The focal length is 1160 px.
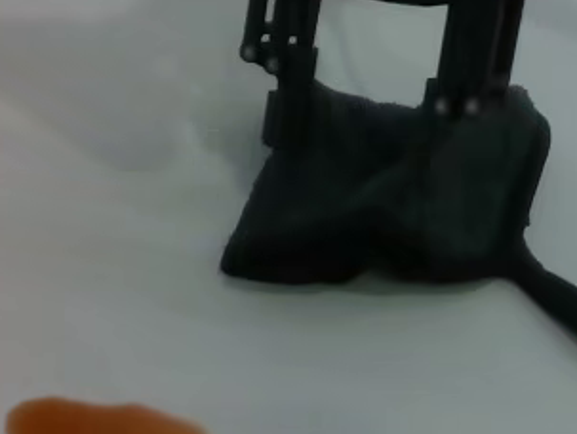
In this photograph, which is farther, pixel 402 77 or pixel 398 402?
pixel 402 77

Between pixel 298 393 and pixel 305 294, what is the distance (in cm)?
4.2

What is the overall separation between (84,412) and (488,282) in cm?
14.0

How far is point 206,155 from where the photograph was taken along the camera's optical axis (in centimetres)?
41.3

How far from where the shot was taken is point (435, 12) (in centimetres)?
51.5

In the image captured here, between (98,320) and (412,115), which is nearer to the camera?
(98,320)

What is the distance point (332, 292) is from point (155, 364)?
0.064 metres

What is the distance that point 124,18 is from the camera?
1.558 feet

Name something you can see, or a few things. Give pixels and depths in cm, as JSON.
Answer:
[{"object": "rag", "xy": [389, 214], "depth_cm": 35.5}]

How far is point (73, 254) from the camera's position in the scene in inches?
14.40

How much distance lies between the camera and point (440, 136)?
39.0 centimetres

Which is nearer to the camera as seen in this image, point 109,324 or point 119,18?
point 109,324

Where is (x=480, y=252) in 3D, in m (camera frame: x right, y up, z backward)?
(0.062, -0.011, -0.369)

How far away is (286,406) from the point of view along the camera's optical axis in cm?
32.8

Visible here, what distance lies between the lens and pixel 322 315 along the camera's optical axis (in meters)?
0.359

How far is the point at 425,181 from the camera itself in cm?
37.4

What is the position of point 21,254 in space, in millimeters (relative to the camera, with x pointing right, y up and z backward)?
(-82, -12, -363)

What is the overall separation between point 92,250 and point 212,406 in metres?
0.073
